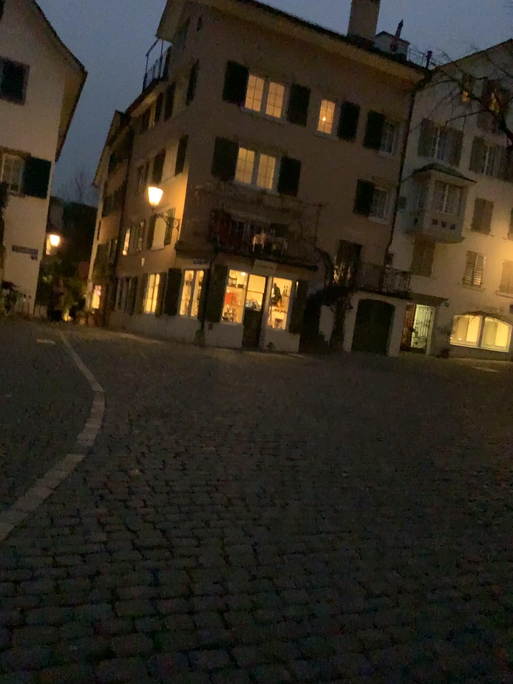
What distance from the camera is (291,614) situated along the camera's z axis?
246 cm

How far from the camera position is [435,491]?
4.59 meters

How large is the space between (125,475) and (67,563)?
1.35 meters

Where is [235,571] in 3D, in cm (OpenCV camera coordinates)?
(-10, 116, 279)

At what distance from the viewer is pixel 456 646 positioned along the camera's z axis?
2.36m

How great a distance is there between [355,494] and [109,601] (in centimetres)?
234

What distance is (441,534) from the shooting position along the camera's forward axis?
3.66m

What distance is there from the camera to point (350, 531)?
3.52m

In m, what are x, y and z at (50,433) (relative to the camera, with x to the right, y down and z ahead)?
(-1.70, 0.82, 4.74)

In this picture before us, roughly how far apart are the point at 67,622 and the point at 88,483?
1.62 m

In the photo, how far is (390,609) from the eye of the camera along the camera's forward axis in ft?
8.59

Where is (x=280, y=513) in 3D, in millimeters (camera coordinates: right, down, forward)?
(162, 1156, 3693)

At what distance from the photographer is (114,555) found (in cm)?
279

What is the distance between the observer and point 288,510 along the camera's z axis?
376cm

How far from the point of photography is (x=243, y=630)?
229 centimetres
